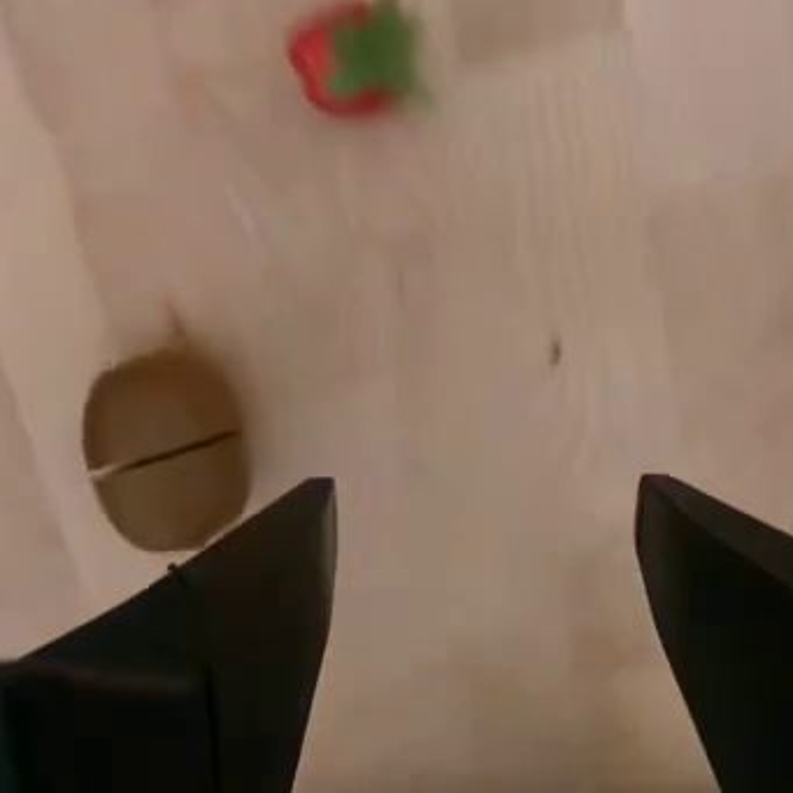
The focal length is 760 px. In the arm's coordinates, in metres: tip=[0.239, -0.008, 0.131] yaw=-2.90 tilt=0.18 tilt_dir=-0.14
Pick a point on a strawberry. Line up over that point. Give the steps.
Strawberry: at (345, 56)
Where the gripper would land: (520, 309)
Error right in the picture ~ -0.050 m
Error up in the picture ~ 0.074 m
Picture right, in the arm's axes = (cos(yaw), sin(yaw)) = (cos(-2.90), sin(-2.90)) = (-0.971, -0.239)
Picture up, in the arm's axes = (-sin(yaw), cos(yaw)) = (0.239, -0.971)
Move = error right * picture right + error up * picture up = -0.050 * (-0.971, -0.239) + 0.074 * (0.239, -0.971) = (0.066, -0.060) m
Goal = tip + move = (0.239, -0.008) + (0.066, -0.060) = (0.305, -0.068) m
Length of the move = sqrt(0.066**2 + (-0.060)**2) = 0.089 m
Already lined up (within 0.02 m)? 0.089 >= 0.02, so no
